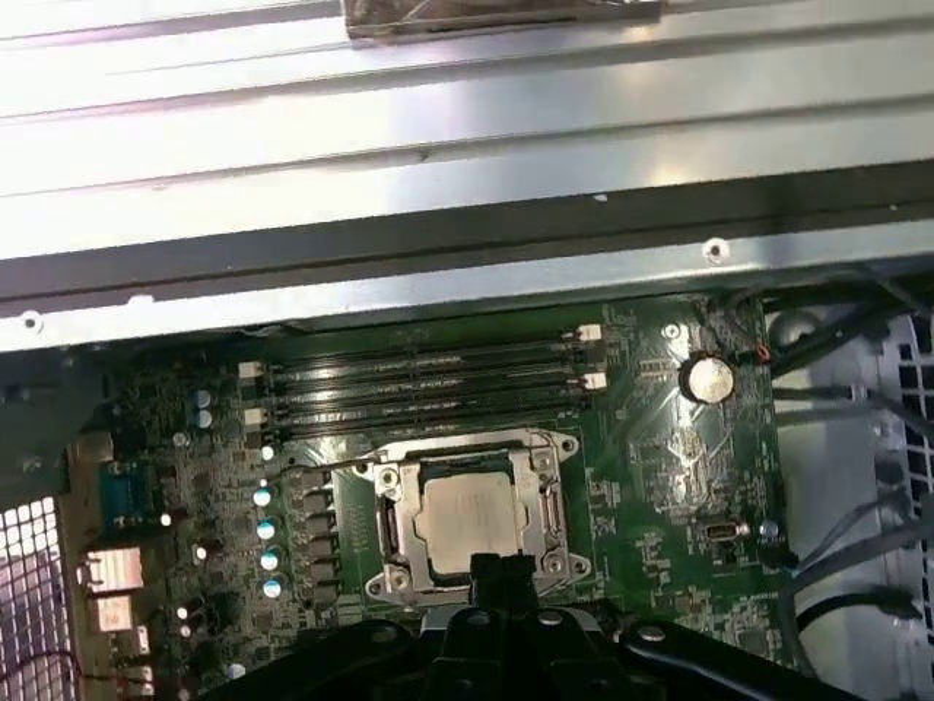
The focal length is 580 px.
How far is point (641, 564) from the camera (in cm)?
26.3
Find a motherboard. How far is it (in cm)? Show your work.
Pixel: (307, 482)
Opposite edges: (102, 511), (780, 476)
Apparent size = √((780 - 102)² + (511 - 476)²) = 679 px
True size ≈ 30.5 cm
Distance from the camera = focal length · true size / apparent size = 580 · 30.5 / 679 = 26.1 cm
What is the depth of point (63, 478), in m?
0.23
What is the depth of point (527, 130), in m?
0.29
